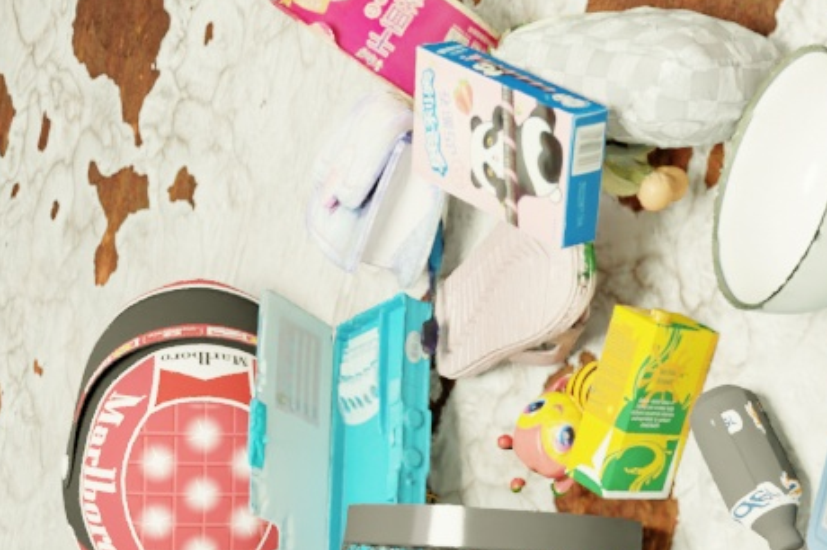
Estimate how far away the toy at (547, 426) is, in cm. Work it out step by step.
Edges: (598, 365), (520, 461)
Physical span across the view ~ 8.4 cm
Span in the image = sqrt((598 - 520)**2 + (461 - 365)**2) = 124 px
Focal length ~ 1650 px
Depth = focal length * physical span / span in the image = 1650 * 8.4 / 124 = 111.8 cm
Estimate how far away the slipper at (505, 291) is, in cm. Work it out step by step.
Edges: (435, 300), (591, 300)
Physical span across the view ~ 10.8 cm
Span in the image = 591 - 435 = 156 px
Depth = focal length * physical span / span in the image = 1650 * 10.8 / 156 = 114.2 cm
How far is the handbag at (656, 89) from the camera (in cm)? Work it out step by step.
Edges: (501, 38), (756, 92)
Physical span across the view ~ 16.4 cm
Span in the image = sqrt((756 - 501)**2 + (92 - 38)**2) = 261 px
Depth = focal length * physical span / span in the image = 1650 * 16.4 / 261 = 103.7 cm
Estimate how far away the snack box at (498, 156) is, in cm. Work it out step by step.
Edges: (414, 102), (600, 186)
Physical span across the view ~ 12.7 cm
Span in the image = sqrt((600 - 414)**2 + (186 - 102)**2) = 204 px
Depth = focal length * physical span / span in the image = 1650 * 12.7 / 204 = 102.7 cm
